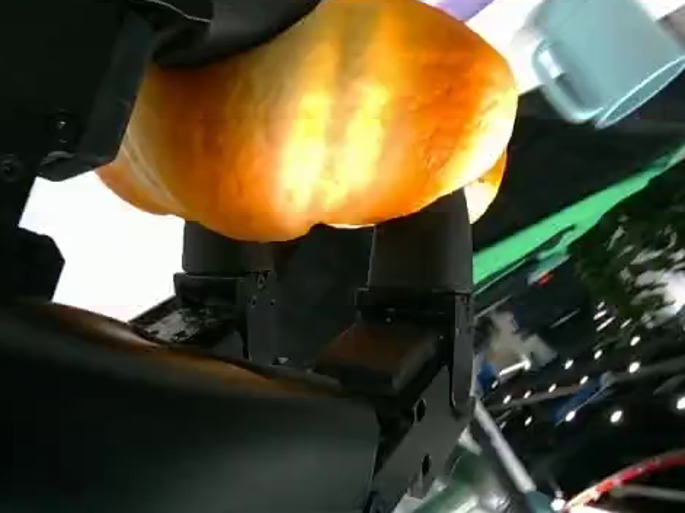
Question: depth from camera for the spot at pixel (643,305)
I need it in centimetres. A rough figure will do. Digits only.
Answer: 380

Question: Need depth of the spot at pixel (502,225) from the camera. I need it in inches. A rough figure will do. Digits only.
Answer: 34

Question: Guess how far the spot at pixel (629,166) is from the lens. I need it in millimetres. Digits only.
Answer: 897

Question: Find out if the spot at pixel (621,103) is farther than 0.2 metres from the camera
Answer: Yes

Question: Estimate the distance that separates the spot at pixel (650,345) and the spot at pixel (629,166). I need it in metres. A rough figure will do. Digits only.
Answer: 4.84

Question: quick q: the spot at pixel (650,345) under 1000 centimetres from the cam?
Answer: Yes

